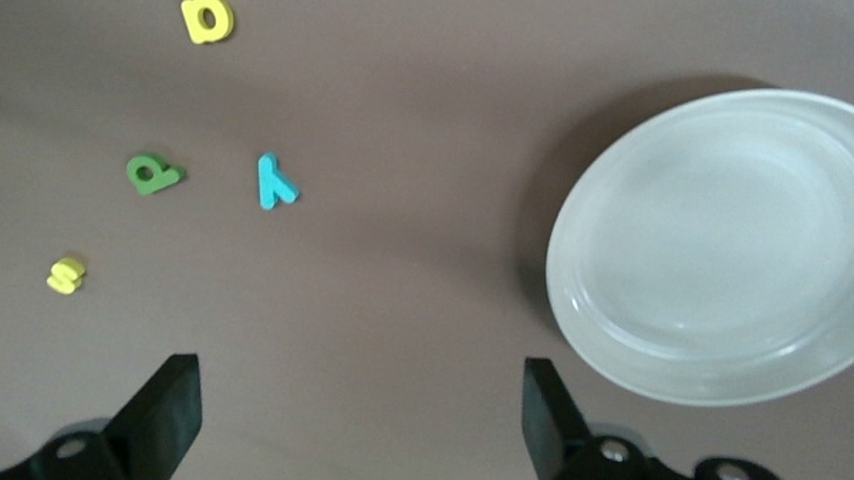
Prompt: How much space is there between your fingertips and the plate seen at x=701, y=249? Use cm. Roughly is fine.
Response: 24 cm

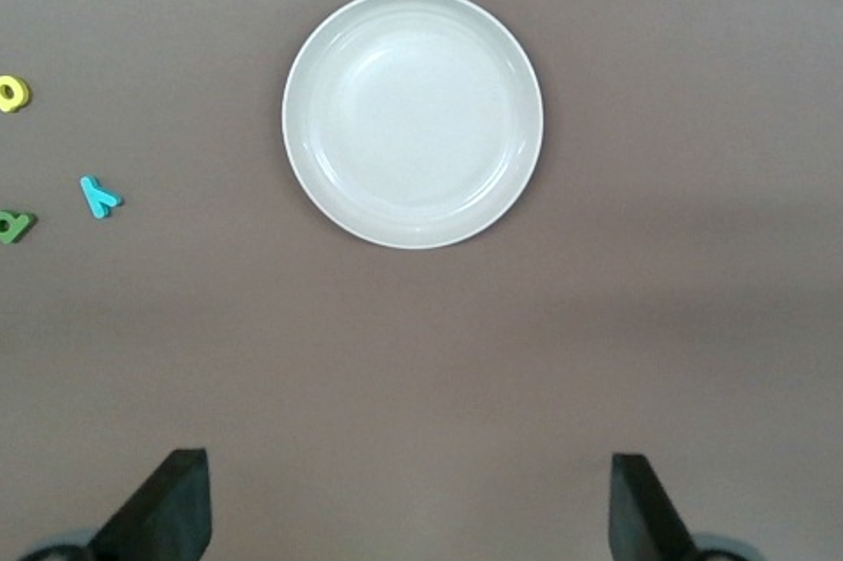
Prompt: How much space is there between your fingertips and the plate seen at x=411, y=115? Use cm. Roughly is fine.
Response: 40 cm

